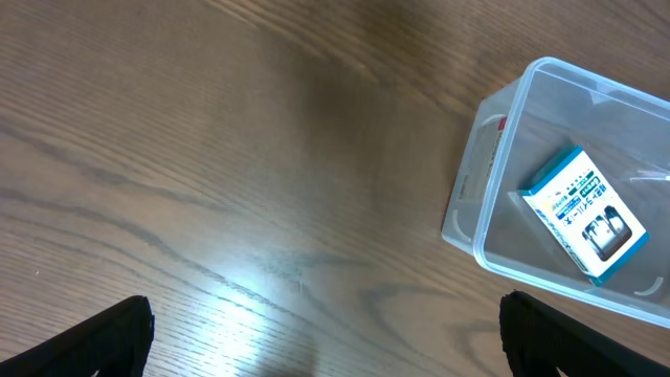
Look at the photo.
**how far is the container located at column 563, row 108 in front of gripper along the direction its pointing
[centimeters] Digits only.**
29.9

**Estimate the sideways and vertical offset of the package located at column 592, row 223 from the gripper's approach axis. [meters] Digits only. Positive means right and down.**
[0.269, 0.117]

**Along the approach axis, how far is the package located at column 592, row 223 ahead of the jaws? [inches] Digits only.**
9.2

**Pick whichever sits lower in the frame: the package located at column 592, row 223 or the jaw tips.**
the jaw tips

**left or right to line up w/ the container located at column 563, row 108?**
right

